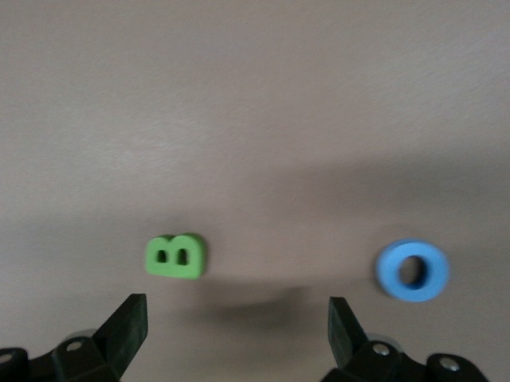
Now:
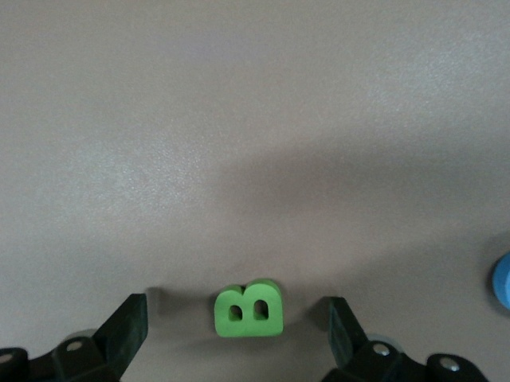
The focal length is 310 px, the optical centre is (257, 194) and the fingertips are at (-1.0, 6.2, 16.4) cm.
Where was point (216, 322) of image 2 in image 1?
[146, 261]
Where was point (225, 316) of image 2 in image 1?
[153, 257]
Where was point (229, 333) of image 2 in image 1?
[156, 272]
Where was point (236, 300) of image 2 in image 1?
[163, 246]
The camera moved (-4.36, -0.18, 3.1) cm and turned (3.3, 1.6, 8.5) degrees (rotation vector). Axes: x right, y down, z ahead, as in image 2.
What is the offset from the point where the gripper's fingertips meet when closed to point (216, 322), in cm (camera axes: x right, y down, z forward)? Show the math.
Same point in image 1: (146, 261)
Lens distortion: small
Corrected for the turn = (146, 261) rotated by (-3.3, -1.6, -8.5) degrees = (147, 298)
Shift in x = 147 − 216 = -69 px
Pixels from centre = 147 − 257 = -110 px
Depth = (focal length × move right − pixels from centre × move ahead) / shift = (310 × (-4.36) − (-110) × 3.1) / (-69) = (-1351.6 − (-341)) / (-69) = -1010.6 / (-69) = 14.6 cm
Right of the camera = (x − centre x) × depth / focal length = (216 − 257) × 14.6 / 310 = -1.9 cm
Down from the camera = (y − centre y) × depth / focal length = (322 − 194) × 14.6 / 310 = 6.0 cm
Offset = (right, down, depth) − fingertips = (-1.9, 6.0, 14.6) − (-1.0, 6.2, 16.4) = (-0.9, -0.2, -1.8) cm
Would the fingertips close on that exact spot? yes
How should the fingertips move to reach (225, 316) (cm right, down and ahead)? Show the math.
Same point in image 1: (153, 257)
Lens distortion: small
Corrected for the turn = (153, 257) rotated by (-3.3, -1.6, -8.5) degrees = (154, 292)
Shift in x = 154 − 225 = -71 px
Pixels from centre = 154 − 257 = -103 px
Depth = (focal length × move right − pixels from centre × move ahead) / shift = (310 × (-4.36) − (-103) × 3.1) / (-71) = (-1351.6 − (-319.3)) / (-71) = -1032.3 / (-71) = 14.5 cm
Right of the camera = (x − centre x) × depth / focal length = (225 − 257) × 14.5 / 310 = -1.5 cm
Down from the camera = (y − centre y) × depth / focal length = (316 − 194) × 14.5 / 310 = 5.7 cm
Offset = (right, down, depth) − fingertips = (-1.5, 5.7, 14.5) − (-1.0, 6.2, 16.4) = (-0.5, -0.5, -1.9) cm
Would the fingertips close on that exact spot? yes
